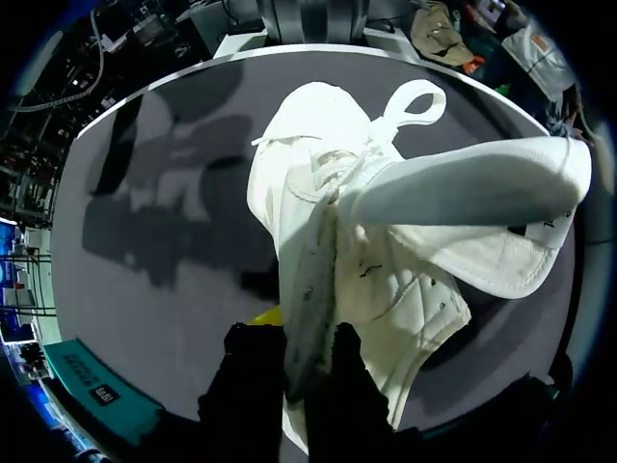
(1) What distance separates the point at (245,302) from the camera? Round it.
Solution: 20 centimeters
(2) Measure how far the point at (152,239) and the point at (173,216) are from each other. Round it.
Solution: 5 centimeters
(3) i need the depth for the point at (264,81)
Round it.
Solution: 24 centimeters
(4) How much is the distance from the point at (264,81) to the point at (245,302)? Round it.
Solution: 30 centimeters
(5) Checking: how far is the point at (455,347) from my camera right now? Round it.
Solution: 17 centimeters
